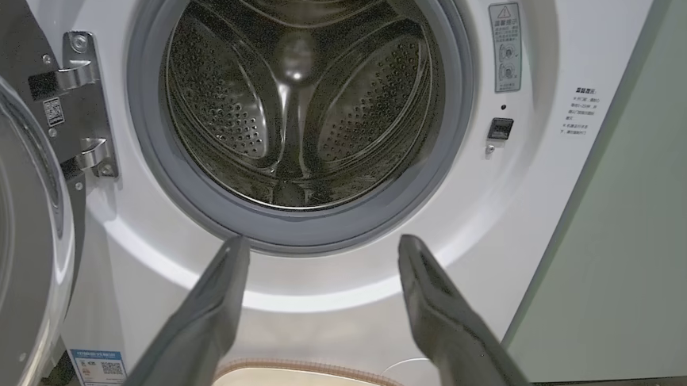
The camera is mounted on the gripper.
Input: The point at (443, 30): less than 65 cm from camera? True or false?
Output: true
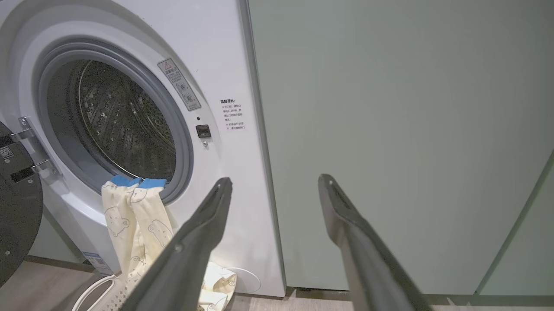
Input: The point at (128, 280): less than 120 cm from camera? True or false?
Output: true
